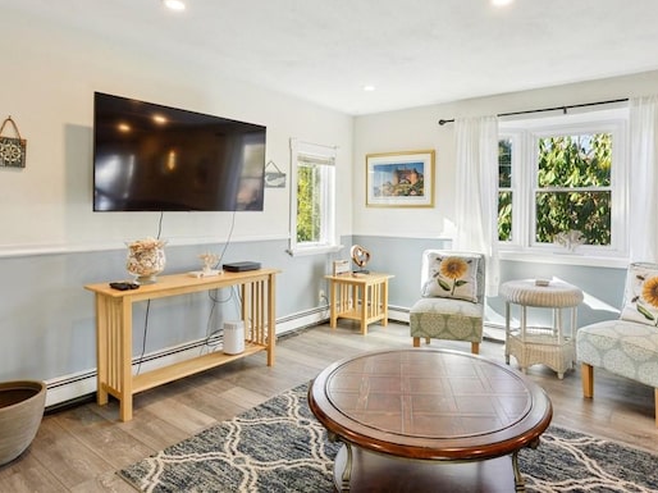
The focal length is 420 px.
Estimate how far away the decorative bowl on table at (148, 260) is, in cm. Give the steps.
Edges: (145, 238), (145, 283)
Actual span ≈ 28.5 cm
Span in pixels = 283 − 238 = 45 px
Distance from the camera = focal length × actual span / span in pixels = 420 × 28.5 / 45 = 266.0 cm
